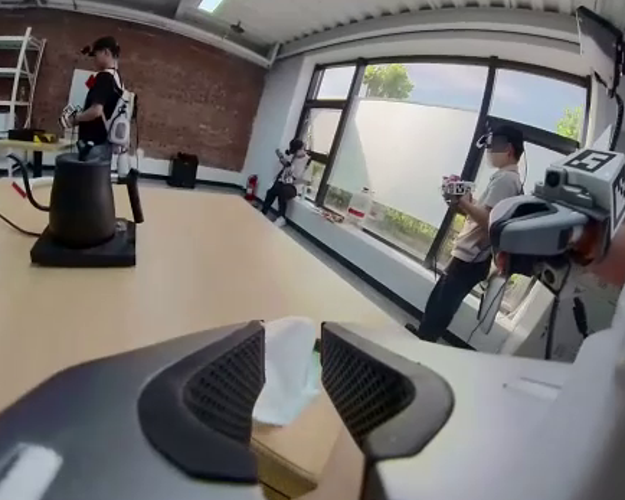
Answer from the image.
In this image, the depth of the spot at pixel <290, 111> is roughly 10.0 ft.
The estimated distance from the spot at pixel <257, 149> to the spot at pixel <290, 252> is 12.3 ft.
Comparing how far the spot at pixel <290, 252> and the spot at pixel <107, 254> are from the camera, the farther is the spot at pixel <290, 252>.
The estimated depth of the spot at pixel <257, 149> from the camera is 12.2 ft.
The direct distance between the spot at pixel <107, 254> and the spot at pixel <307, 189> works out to 10.4 ft.
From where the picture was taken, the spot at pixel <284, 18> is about 6.5 ft away.
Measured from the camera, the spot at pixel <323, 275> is 1.8 ft away.
